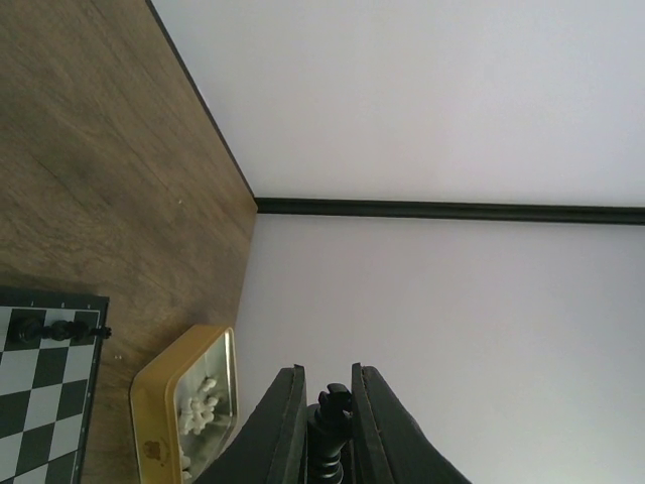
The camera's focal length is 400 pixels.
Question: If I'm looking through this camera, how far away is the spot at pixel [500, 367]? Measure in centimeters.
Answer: 75.3cm

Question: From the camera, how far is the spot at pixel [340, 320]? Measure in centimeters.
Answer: 83.1cm

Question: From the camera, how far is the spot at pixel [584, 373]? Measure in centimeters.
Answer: 73.0cm

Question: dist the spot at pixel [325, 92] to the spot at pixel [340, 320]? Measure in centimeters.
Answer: 45.1cm

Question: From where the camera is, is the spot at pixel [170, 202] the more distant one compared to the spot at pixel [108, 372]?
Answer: Yep

